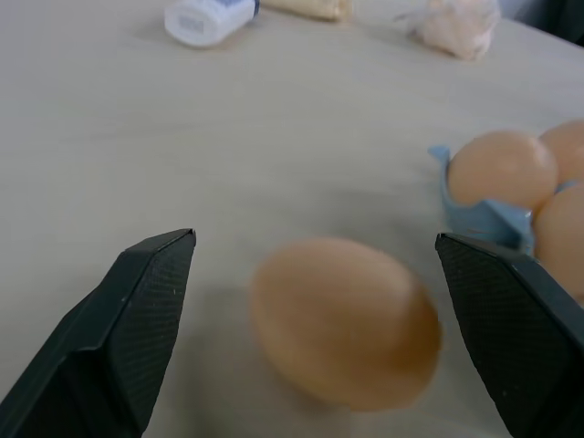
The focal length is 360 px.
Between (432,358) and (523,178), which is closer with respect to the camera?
(432,358)

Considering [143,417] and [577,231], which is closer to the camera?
[143,417]

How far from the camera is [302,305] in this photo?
0.086m

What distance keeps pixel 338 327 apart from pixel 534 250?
9.3 cm

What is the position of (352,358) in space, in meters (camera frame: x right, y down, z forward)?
(0.014, 0.030, 0.079)

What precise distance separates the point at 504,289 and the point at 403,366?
2.6cm

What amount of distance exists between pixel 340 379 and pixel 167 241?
5.0 centimetres

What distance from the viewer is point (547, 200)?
0.131 m

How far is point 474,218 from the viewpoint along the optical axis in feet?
0.448

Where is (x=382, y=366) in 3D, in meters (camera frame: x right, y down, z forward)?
(0.021, 0.032, 0.077)

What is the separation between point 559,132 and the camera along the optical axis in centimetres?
15.5

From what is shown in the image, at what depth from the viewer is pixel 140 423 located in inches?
2.61

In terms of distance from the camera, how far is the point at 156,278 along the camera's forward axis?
73 mm

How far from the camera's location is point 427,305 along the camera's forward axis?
0.085 meters

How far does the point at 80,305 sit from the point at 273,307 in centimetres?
4.3

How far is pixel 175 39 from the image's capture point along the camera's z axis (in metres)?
0.281

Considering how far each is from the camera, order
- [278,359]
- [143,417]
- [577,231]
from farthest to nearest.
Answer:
[577,231] > [278,359] > [143,417]

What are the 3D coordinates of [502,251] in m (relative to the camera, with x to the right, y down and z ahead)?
(0.047, 0.007, 0.078)

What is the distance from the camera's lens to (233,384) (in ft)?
0.280

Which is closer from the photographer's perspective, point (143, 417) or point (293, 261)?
point (143, 417)

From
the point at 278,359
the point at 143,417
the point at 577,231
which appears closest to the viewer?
the point at 143,417
